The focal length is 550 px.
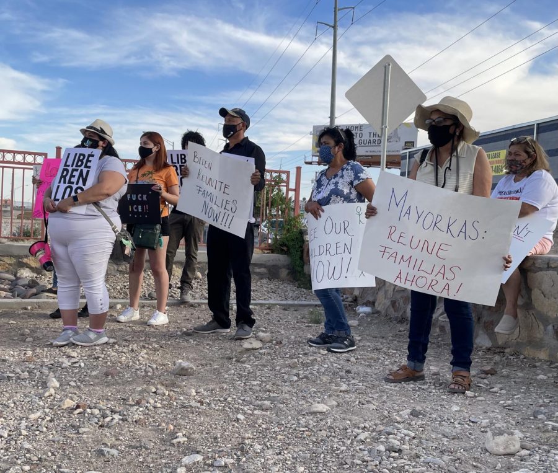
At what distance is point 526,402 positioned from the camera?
3.57 m

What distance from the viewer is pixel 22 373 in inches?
151

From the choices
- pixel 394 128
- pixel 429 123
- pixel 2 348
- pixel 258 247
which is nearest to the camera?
pixel 429 123

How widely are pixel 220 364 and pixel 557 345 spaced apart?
261 centimetres

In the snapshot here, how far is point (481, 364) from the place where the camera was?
4.45 meters

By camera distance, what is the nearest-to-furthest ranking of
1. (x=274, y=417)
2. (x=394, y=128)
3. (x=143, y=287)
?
(x=274, y=417) → (x=394, y=128) → (x=143, y=287)

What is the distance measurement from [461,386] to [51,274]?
6.57 m

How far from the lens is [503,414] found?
3.32 meters

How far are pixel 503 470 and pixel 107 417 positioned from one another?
2048 millimetres

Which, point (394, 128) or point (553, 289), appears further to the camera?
point (394, 128)

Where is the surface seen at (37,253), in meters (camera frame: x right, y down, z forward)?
(-2.59, 0.18, 5.96)

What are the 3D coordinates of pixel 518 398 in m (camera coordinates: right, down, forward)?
(1.57, 1.06, 3.64)

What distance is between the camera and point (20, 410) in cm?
317

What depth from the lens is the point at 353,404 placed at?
3406 millimetres

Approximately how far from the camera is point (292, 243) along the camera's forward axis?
9.33 meters

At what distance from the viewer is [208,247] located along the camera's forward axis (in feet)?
16.6

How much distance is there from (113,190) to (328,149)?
178cm

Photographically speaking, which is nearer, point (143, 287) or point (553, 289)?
point (553, 289)

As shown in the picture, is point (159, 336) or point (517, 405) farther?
point (159, 336)

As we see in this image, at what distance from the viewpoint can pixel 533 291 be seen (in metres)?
4.47

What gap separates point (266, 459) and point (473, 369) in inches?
91.0

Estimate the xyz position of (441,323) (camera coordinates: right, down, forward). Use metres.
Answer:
(1.57, 0.85, 5.37)

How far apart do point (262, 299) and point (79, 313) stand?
8.91ft
